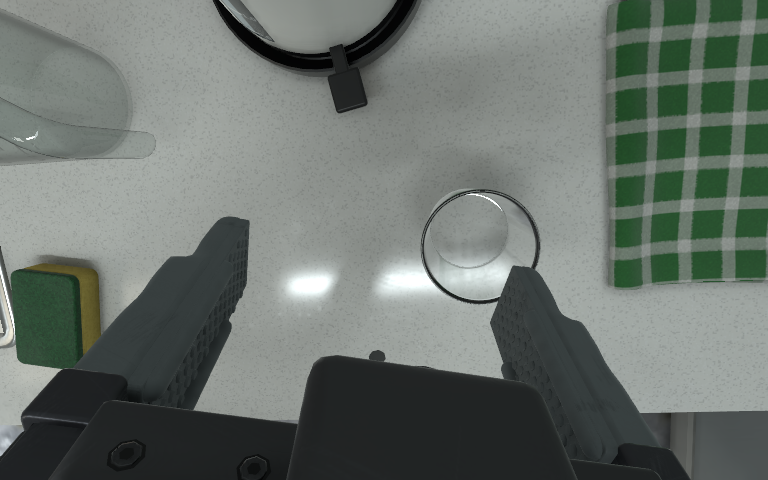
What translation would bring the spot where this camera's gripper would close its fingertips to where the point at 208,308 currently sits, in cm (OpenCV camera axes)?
(-4.2, 0.4, -5.1)

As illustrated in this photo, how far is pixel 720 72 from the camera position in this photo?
33.1 centimetres

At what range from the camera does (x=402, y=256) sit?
38.7 centimetres

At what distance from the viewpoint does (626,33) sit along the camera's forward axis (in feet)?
1.066

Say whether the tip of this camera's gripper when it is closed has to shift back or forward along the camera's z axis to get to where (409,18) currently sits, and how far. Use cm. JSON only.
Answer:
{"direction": "forward", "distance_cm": 17.8}

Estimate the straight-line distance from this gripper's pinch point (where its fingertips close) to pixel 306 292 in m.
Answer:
0.258

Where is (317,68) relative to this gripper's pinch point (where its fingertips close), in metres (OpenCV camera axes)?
(-0.052, -0.152, 0.185)

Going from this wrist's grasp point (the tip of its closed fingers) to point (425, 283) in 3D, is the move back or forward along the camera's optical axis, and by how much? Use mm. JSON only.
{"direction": "forward", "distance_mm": 231}

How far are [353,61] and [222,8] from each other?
11.6 cm

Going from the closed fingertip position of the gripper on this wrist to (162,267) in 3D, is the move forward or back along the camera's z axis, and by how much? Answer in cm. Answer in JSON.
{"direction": "back", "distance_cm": 4.4}

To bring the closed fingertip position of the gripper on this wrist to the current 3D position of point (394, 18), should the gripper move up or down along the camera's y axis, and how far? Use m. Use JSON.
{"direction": "up", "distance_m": 0.188}

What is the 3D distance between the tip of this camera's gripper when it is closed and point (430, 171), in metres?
0.229

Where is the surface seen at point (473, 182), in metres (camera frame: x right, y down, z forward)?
(0.078, -0.050, 0.368)

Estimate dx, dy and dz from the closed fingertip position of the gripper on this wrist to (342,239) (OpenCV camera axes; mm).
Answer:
(-36, -13, 232)

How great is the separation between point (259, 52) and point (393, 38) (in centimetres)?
11.0

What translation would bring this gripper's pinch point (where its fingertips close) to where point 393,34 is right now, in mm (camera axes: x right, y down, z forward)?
(10, -174, 175)

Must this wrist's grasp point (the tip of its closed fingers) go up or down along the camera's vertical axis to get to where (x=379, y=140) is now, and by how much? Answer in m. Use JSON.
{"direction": "up", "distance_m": 0.100}

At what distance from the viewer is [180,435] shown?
2.51 inches

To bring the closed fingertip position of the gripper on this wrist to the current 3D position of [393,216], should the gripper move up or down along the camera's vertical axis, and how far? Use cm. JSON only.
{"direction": "up", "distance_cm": 3.4}
